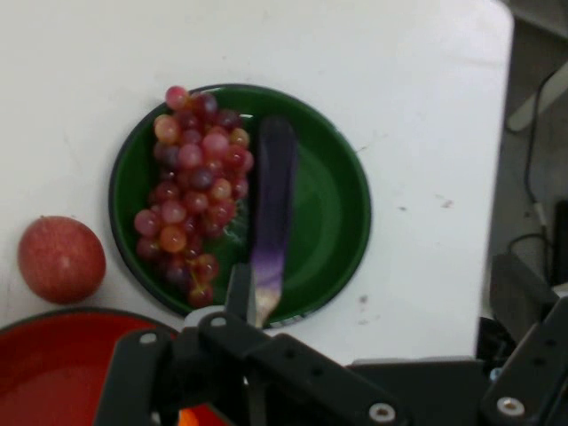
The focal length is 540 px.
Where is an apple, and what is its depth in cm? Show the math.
Location: (62, 264)
Endpoints: (61, 216), (61, 303)
Size in pixels = 303 - 216 = 87 px
True size ≈ 6.4 cm
Depth = focal length × true size / size in pixels = 540 × 6.4 / 87 = 39.7 cm
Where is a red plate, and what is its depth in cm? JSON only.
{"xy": [56, 355], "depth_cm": 39.8}
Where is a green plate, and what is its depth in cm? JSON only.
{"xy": [332, 203], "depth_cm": 49.5}
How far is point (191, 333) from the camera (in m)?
0.140
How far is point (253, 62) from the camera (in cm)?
54.9
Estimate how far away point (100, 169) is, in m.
0.473
